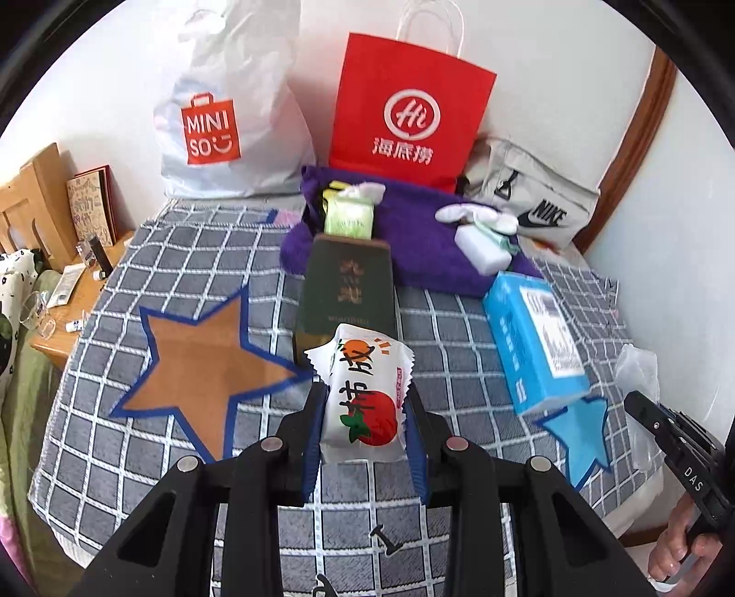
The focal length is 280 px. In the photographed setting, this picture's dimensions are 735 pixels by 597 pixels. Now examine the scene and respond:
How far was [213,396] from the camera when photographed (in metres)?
0.211

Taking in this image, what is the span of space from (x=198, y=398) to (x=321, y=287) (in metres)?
0.143

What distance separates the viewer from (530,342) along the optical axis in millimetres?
246

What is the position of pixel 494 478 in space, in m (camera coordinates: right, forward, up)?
(0.034, 0.060, -0.042)

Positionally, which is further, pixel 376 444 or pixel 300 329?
pixel 300 329

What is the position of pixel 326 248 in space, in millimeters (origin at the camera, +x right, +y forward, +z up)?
(-34, 257, 66)

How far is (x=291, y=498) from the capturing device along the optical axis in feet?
0.211

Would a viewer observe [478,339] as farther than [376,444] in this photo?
Yes

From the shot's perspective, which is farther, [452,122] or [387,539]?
[452,122]

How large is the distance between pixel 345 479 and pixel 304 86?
1.865ft

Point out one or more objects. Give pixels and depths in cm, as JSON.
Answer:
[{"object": "white snack packet", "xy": [363, 395], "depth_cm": 10.6}, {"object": "purple towel", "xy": [423, 248], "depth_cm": 37.6}, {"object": "blue tissue pack", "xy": [533, 340], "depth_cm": 24.7}, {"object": "dark green box", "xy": [349, 294], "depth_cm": 22.6}, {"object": "Nike pouch", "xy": [538, 202], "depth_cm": 42.6}, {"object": "red paper bag", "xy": [409, 110], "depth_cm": 33.0}]

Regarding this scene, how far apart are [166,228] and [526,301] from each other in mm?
467

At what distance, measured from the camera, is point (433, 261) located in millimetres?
363

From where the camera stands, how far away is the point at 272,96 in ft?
0.802

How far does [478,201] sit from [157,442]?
0.582 m

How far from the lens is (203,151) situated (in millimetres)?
281

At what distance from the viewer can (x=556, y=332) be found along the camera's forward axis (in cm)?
26.0

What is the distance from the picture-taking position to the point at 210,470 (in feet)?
0.223
